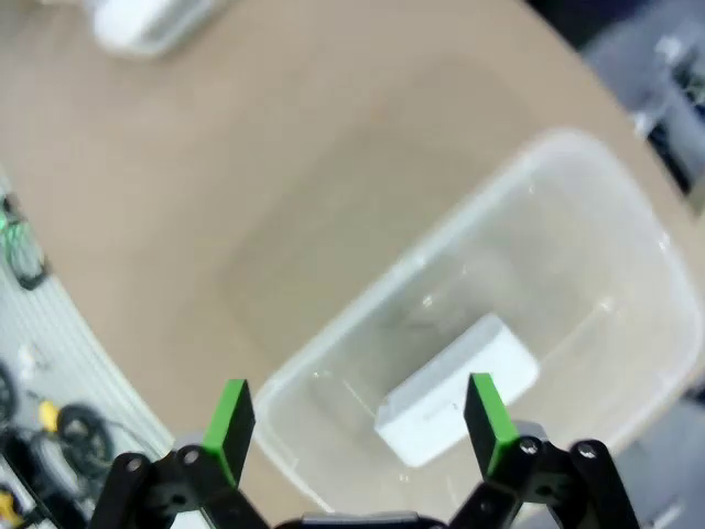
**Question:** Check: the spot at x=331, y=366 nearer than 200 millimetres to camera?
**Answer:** no

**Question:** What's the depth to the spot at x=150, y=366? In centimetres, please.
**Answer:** about 41.6 centimetres

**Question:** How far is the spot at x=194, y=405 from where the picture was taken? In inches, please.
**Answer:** about 16.3 inches

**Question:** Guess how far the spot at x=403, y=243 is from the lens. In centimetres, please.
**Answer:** about 35.1 centimetres

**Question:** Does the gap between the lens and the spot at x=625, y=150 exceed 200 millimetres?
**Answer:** yes

